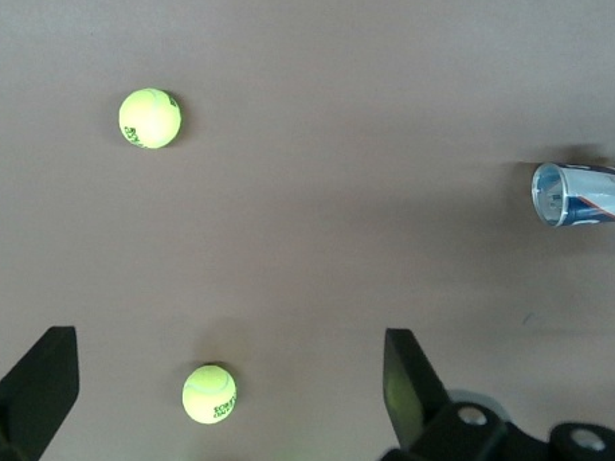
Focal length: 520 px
Input: Work out how much the end effector should move sideways and vertically to point at the tennis ball at x=149, y=114. Give it in centimetres. Positive means right and down.
Output: -11.4, -7.7
Input: how far forward must the claw go to be level with the tennis ball at x=149, y=114
Give it in centimetres.
Output: 40.9
